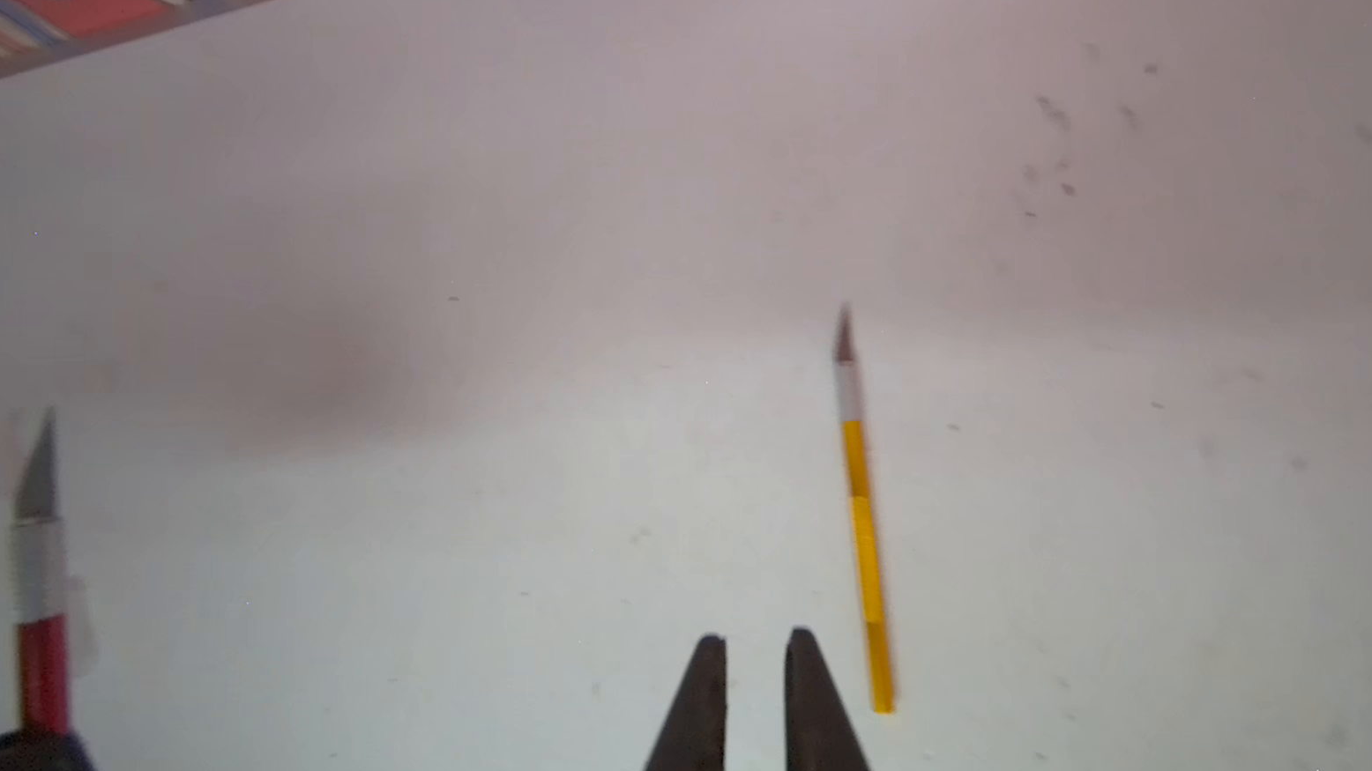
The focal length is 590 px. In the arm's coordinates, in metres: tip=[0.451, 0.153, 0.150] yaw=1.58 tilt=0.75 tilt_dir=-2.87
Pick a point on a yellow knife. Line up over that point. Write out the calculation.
Yellow knife: pixel (864, 523)
Where the gripper would land: (846, 568)
Gap right in the image ~ 0.007 m
Gap up in the image ~ 0.015 m
Image right, in the arm's axes = (cos(yaw), sin(yaw)) = (cos(1.58), sin(1.58)) = (-0.009, 1.000)
Image up, in the arm's axes = (-sin(yaw), cos(yaw)) = (-1.000, -0.009)
Move = gap right * image right + gap up * image up = 0.007 * (-0.009, 1.000) + 0.015 * (-1.000, -0.009) = (-0.015, 0.007) m
Target = tip + move = (0.451, 0.153) + (-0.015, 0.007) = (0.436, 0.160) m
Length of the move = sqrt((-0.015)**2 + 0.007**2) = 0.017 m
Already lined up (within 0.02 m)? 0.017 < 0.02, so yes
